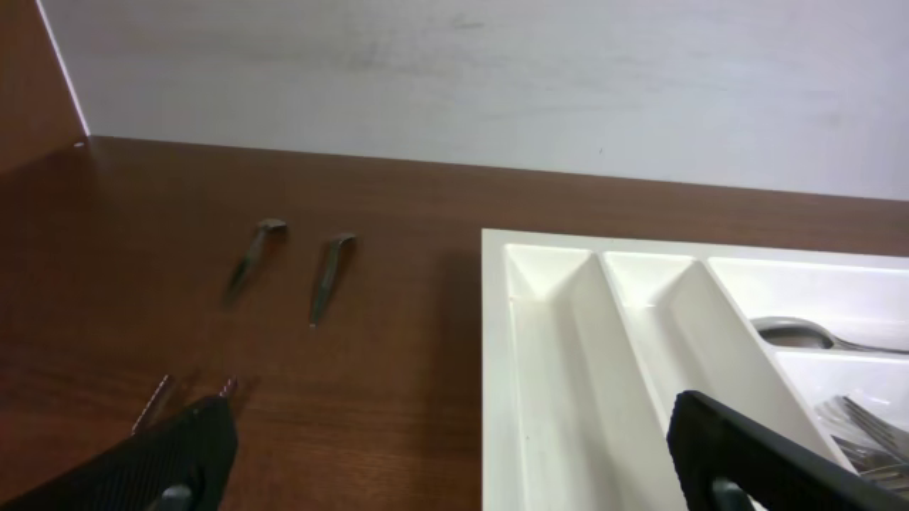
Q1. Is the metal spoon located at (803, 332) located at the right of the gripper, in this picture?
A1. yes

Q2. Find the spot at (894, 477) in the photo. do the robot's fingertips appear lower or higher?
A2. higher

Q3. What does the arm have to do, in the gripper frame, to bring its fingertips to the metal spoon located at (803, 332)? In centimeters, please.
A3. right: 27.8 centimeters, down: 14.3 centimeters, forward: 23.1 centimeters

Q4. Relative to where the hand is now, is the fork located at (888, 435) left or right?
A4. right

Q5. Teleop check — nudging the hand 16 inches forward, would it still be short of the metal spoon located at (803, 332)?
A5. no

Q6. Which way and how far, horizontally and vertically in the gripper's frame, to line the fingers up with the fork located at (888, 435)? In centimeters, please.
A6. right: 26.8 centimeters, down: 15.1 centimeters

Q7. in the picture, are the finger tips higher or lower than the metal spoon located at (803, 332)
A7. lower

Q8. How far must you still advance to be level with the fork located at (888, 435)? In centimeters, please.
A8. about 13.5 centimeters

